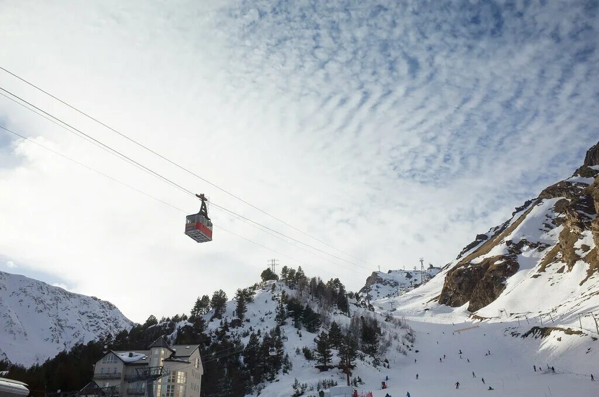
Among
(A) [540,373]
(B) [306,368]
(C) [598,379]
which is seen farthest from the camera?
(B) [306,368]

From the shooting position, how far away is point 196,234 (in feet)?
107

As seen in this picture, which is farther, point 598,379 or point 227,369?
point 227,369

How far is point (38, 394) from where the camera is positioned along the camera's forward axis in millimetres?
57969

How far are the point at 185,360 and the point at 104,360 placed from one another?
14266 millimetres

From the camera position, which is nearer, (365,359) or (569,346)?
(569,346)

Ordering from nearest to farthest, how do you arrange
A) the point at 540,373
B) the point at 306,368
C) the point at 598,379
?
the point at 598,379 < the point at 540,373 < the point at 306,368

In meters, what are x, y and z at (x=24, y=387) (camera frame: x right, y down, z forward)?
(-6.12, 4.20, 8.81)

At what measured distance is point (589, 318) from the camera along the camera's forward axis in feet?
212

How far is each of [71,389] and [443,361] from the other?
68120 millimetres

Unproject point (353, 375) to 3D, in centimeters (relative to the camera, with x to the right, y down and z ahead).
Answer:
(920, 3000, 6731)

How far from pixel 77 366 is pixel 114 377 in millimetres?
15410

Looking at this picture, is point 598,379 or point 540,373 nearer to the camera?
point 598,379

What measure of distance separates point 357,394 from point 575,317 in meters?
45.7

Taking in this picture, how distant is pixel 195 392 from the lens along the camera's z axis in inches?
2454

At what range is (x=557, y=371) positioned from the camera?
2170 inches

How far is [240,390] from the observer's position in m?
64.6

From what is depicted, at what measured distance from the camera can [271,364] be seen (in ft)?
239

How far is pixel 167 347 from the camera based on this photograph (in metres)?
61.8

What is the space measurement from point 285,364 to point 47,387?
39.6m

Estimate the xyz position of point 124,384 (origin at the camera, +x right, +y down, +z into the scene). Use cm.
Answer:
(-2725, 2898, 6175)

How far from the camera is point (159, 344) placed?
61156 mm

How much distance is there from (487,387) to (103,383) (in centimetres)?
5499
